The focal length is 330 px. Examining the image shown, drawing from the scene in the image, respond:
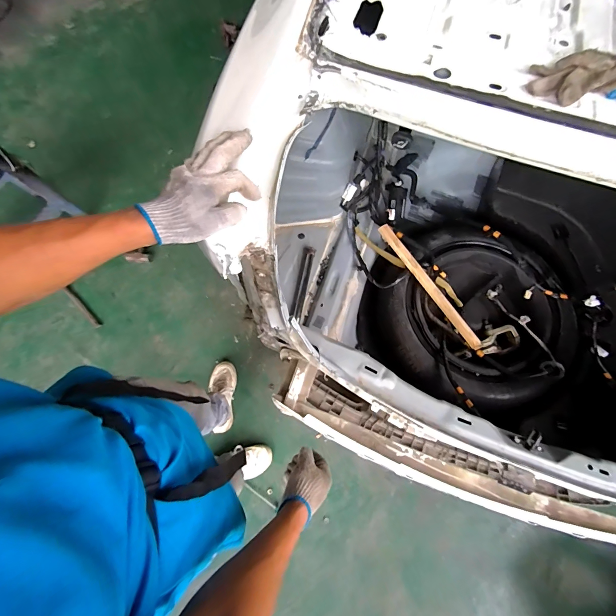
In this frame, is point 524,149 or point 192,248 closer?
point 524,149

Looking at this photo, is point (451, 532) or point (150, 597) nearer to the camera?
point (150, 597)

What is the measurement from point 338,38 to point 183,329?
125.2 cm

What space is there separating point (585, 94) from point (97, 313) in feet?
5.682

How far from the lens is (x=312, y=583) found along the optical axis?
1125mm

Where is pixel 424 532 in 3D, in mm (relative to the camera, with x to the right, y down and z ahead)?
(463, 889, 1301)

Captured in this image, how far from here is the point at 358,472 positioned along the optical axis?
131.2 centimetres

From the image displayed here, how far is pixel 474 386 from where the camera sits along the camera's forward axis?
0.882 meters

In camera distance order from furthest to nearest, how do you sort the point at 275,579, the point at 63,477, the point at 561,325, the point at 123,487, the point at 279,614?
the point at 279,614
the point at 561,325
the point at 275,579
the point at 123,487
the point at 63,477

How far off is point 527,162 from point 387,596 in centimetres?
137.9

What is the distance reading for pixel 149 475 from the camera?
367mm

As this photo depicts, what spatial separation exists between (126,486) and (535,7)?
2.756 ft

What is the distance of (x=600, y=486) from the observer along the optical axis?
24.83 inches

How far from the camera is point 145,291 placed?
1.514 m

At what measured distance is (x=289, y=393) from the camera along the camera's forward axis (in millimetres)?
859

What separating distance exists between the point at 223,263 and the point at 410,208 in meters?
0.952

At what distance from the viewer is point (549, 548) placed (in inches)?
50.57

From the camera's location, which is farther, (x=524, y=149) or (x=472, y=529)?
(x=472, y=529)

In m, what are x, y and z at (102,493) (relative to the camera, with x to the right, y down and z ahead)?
(-0.176, 0.158, 0.280)

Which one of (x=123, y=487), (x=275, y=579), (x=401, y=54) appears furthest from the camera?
(x=401, y=54)

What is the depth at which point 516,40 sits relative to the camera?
1.571 ft

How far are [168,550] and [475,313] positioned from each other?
99.4 cm

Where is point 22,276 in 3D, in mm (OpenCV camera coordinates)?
(-291, -32, 335)
